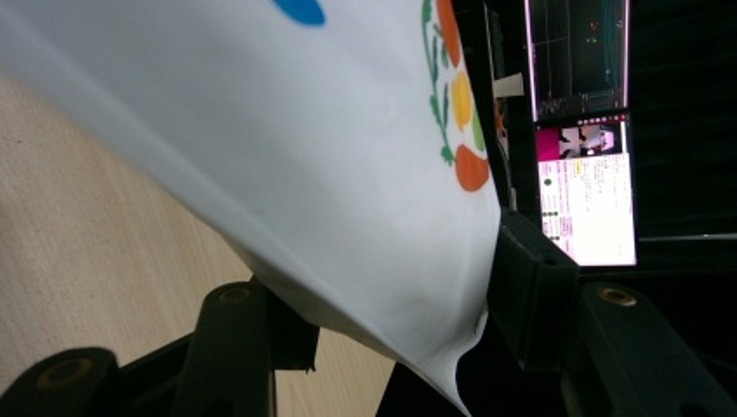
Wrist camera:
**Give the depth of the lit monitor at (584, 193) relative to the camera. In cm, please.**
~387.9 centimeters

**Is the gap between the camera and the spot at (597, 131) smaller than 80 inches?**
no

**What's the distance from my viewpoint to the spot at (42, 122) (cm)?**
~14.4 centimeters

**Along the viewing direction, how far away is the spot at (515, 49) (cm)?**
~383.3 centimeters

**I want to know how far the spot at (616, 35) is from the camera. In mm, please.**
~3426 millimeters

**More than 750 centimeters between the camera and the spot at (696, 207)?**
no

